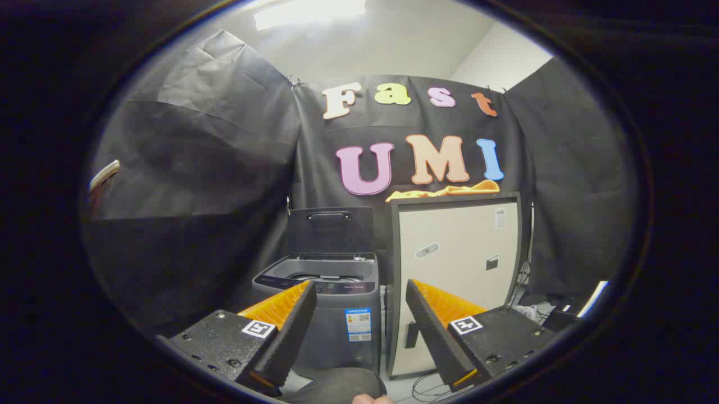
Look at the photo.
Please identify which of point (338, 251) and point (330, 331) is nearest the camera.
[1] point (330, 331)
[2] point (338, 251)
Answer: 1
Checking: how far is the open-lidded washing machine at (326, 292) from my camera right now?
[1] 0.407 meters
[2] 0.199 meters
Answer: 1
The cabinet at (455, 270) and the open-lidded washing machine at (326, 292): distance?
[1] 0.319 meters
[2] 0.627 meters
Answer: 1
Distance of the cabinet at (455, 270) from the lens?
[1] 0.375 meters
[2] 0.184 meters
Answer: 1
What's the straight distance from point (510, 262) over to point (311, 102)?
[1] 0.291 meters
[2] 1.290 meters
[3] 0.478 meters
[4] 0.785 meters
Answer: 2
Say how far point (517, 215) is from point (330, 331).
[1] 1.108 meters
[2] 0.617 meters
Answer: 2
